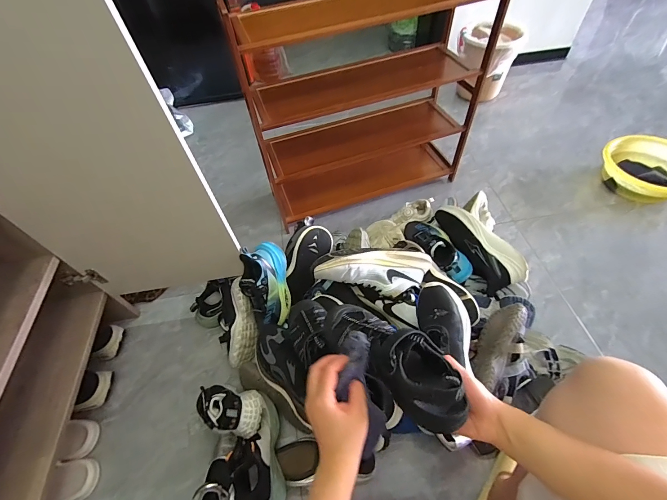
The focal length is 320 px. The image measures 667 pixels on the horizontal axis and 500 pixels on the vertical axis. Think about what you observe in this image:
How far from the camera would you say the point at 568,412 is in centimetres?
41.1

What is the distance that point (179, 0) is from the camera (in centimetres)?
210.0

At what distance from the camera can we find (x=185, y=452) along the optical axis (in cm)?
74.1

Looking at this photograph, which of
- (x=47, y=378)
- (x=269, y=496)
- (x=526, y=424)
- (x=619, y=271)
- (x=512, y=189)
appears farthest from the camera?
(x=512, y=189)

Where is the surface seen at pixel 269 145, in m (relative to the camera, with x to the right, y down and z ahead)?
(-0.202, -0.332, 1.008)

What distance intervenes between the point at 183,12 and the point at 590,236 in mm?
2676

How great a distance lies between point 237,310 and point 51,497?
514 mm

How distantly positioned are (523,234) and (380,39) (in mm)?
1424

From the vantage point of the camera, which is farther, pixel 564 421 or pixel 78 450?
pixel 78 450

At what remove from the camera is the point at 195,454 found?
2.427 ft

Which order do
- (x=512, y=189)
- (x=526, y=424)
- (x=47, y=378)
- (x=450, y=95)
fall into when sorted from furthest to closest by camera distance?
(x=450, y=95) > (x=512, y=189) > (x=47, y=378) > (x=526, y=424)

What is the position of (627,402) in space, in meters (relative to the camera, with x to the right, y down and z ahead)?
(0.348, 0.181, 0.376)

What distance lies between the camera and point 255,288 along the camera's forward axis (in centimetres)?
78.3

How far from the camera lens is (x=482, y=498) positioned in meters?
0.647

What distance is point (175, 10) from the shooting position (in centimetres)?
212.6

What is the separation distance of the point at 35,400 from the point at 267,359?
476 mm

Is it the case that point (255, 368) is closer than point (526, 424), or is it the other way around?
point (526, 424)

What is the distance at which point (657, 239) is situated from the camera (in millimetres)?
978

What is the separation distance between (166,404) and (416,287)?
27.26 inches

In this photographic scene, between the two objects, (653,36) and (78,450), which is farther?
(653,36)

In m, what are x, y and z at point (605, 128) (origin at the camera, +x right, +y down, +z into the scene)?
(1.193, -0.532, 1.393)

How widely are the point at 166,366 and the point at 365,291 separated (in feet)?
1.929

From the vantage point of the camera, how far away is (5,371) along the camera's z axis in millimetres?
553
